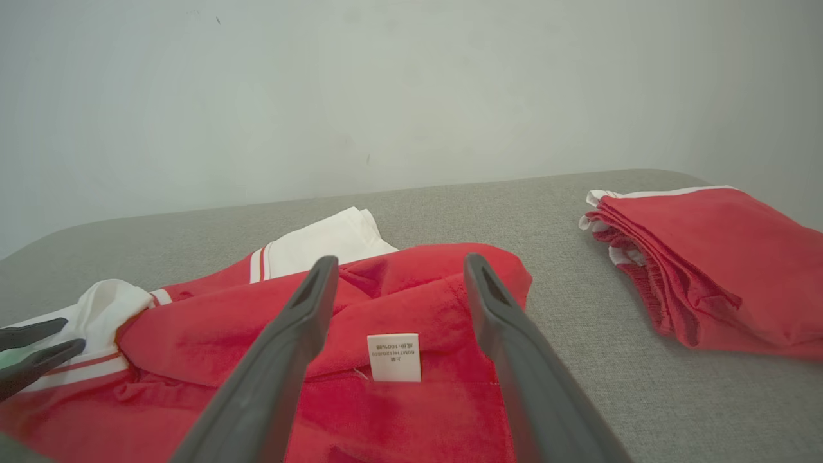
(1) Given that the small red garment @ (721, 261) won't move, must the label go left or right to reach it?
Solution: right
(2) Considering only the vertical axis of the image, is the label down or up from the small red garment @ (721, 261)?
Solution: down
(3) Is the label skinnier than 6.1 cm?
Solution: yep
